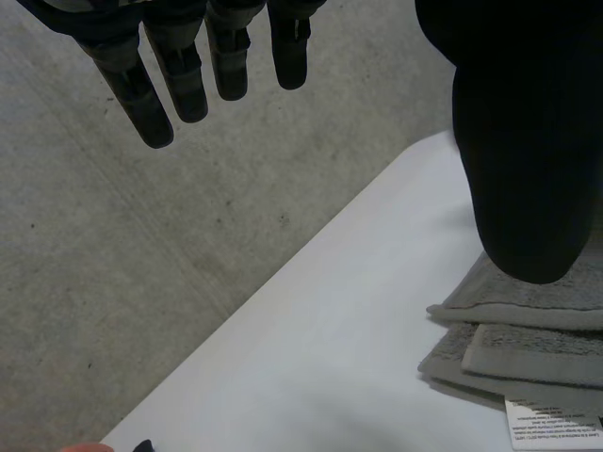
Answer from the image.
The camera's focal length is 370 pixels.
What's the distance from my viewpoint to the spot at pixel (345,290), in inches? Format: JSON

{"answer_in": 19.5}

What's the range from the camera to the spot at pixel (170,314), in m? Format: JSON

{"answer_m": 0.636}

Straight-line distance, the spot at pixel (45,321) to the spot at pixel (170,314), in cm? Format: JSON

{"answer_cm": 17.9}

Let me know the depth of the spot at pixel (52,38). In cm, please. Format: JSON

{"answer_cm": 58.4}

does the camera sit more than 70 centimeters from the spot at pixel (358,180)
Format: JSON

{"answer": true}

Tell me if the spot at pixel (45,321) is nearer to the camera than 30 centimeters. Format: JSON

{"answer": false}

